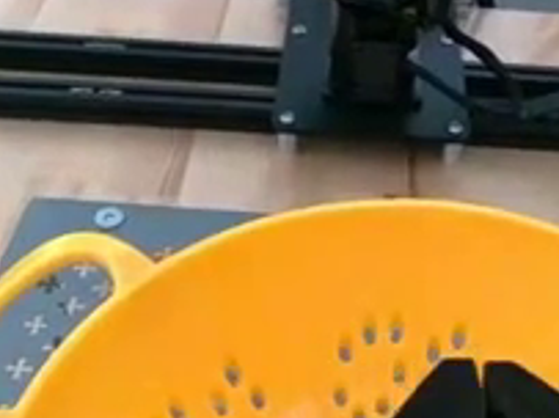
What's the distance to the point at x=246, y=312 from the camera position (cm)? ~20 centimeters
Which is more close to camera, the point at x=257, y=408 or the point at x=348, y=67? the point at x=257, y=408
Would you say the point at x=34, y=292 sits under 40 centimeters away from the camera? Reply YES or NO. YES
